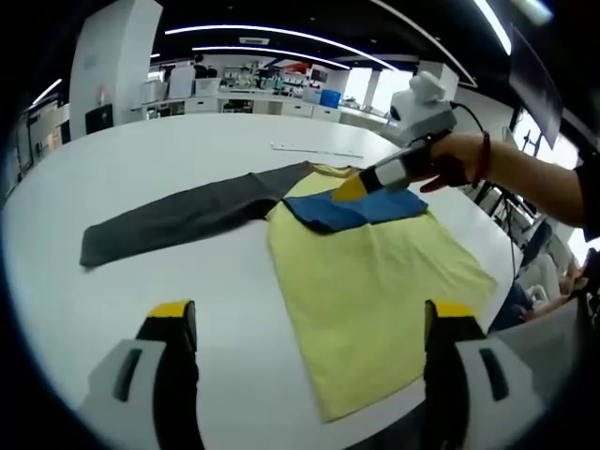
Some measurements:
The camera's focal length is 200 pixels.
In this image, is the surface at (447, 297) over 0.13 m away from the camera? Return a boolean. True
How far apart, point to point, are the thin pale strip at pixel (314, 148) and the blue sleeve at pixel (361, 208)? Approx. 0.319 m
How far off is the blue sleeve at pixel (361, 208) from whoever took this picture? Approx. 0.329 m
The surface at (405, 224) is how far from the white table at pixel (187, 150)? Approx. 0.529 m
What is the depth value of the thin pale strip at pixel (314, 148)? Approx. 0.570 m
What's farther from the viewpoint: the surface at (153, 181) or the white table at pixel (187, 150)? The white table at pixel (187, 150)
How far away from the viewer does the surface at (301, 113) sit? Approx. 2.211 m
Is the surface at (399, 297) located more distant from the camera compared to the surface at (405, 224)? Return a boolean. False
